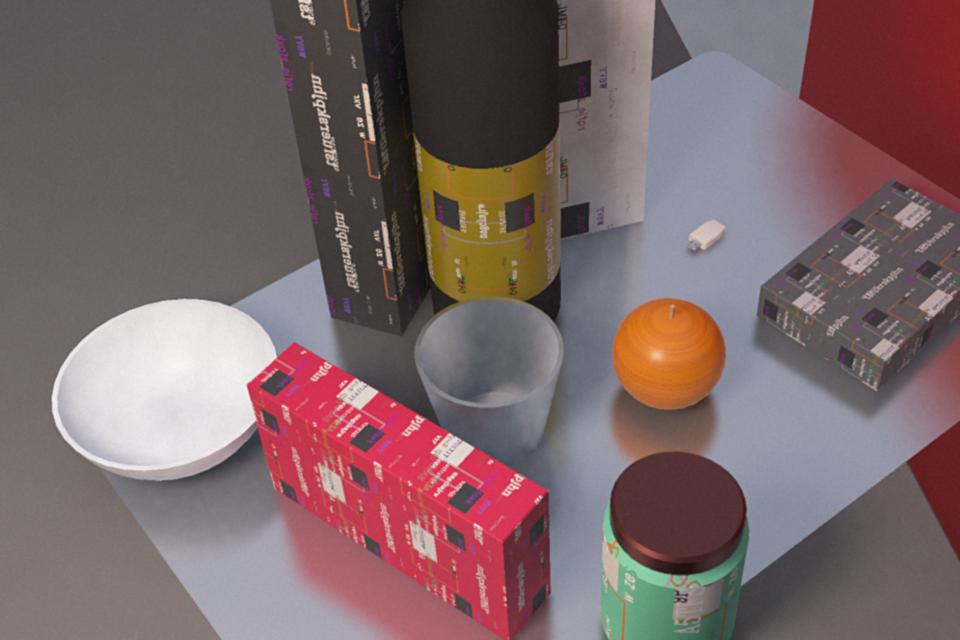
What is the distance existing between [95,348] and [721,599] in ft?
1.394

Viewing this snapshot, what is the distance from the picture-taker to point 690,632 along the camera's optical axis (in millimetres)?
678

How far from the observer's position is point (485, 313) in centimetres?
81.4

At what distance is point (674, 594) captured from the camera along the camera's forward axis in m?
0.651

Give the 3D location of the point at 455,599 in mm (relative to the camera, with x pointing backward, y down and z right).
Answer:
(-740, 155, -14)

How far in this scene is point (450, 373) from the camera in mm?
826

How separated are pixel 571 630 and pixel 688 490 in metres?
0.125

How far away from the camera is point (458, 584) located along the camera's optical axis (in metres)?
0.725

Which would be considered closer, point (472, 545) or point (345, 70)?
point (472, 545)

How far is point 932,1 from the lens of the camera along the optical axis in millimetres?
1349

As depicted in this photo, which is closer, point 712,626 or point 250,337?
point 712,626

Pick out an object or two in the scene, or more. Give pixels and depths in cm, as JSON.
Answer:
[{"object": "cup", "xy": [491, 370], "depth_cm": 84.0}, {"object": "bowl", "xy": [162, 389], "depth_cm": 86.5}]

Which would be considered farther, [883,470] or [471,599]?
[883,470]

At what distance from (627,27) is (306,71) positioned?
21.1 centimetres

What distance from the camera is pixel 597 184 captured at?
0.921 m

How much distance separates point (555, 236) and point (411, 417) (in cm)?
18.6

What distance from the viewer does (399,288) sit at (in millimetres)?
866

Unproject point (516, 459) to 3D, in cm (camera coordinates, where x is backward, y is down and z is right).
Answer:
(-81.0, 8.5, 2.2)
